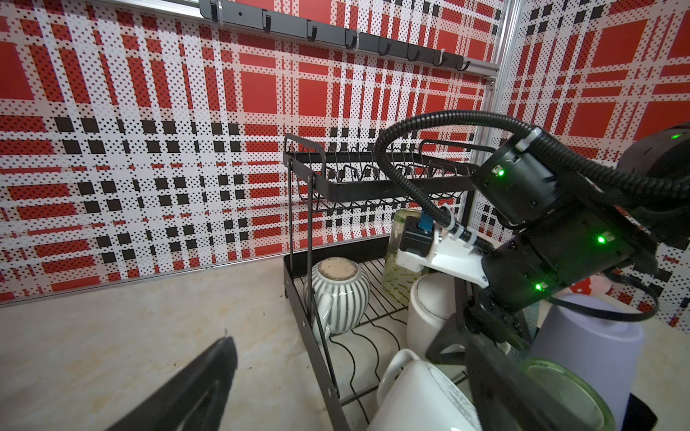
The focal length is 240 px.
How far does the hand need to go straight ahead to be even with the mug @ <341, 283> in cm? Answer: Looks like 19.3 cm.
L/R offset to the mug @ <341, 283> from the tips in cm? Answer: For the mug @ <341, 283>: 1.0 cm left.
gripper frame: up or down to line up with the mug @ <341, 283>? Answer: You'd move down.
